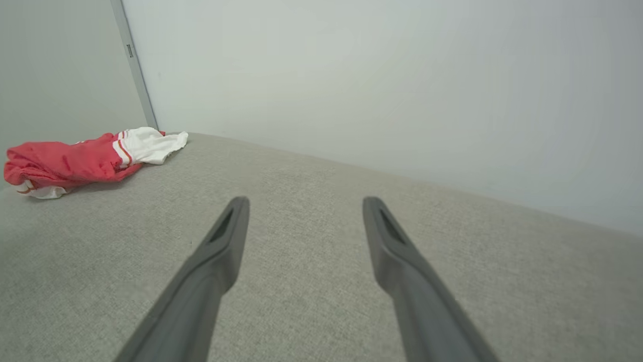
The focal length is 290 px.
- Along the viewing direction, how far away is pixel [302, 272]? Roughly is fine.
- approximately 9 inches
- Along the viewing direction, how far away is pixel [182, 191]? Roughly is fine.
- approximately 13 inches
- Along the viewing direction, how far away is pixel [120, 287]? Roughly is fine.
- approximately 8 inches
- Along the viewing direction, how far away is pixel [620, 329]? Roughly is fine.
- approximately 7 inches
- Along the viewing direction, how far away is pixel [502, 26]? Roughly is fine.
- approximately 16 inches
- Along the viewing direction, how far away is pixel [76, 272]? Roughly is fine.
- approximately 9 inches
